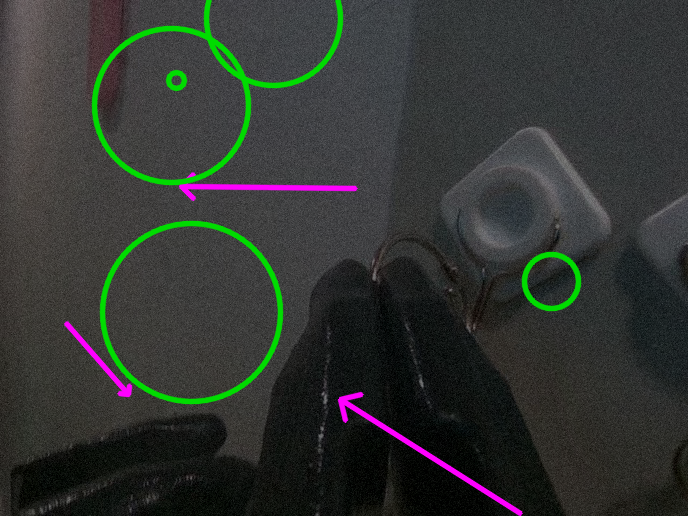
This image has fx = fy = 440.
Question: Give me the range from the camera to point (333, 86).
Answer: 17.9 centimetres

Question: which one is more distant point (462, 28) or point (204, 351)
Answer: point (204, 351)

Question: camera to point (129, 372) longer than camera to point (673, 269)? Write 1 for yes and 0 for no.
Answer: 1

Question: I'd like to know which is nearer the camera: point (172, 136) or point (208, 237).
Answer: point (208, 237)

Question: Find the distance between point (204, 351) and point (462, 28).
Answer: 22.9 centimetres

